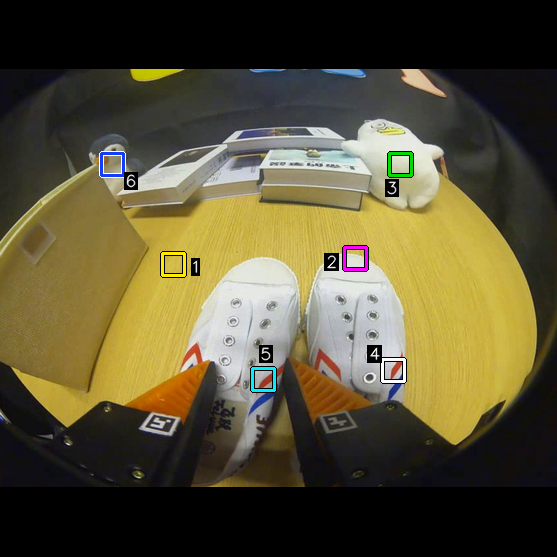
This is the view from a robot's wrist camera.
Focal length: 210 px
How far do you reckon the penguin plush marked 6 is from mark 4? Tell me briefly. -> The penguin plush marked 6 and mark 4 are 60.3 cm apart.
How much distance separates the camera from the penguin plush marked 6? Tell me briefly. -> Relative to the camera, the penguin plush marked 6 sits at a depth of 30.6 cm.
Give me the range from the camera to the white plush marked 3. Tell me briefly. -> Looking through the camera, the white plush marked 3 is about 24.6 cm away.
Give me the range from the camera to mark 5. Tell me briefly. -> The distance between the lens and mark 5 is 13.1 cm.
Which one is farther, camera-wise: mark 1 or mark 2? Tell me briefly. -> Between mark 1 and mark 2, the one lying at greater depth is mark 1.
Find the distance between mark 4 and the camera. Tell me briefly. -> The depth of mark 4 is 12.0 cm.
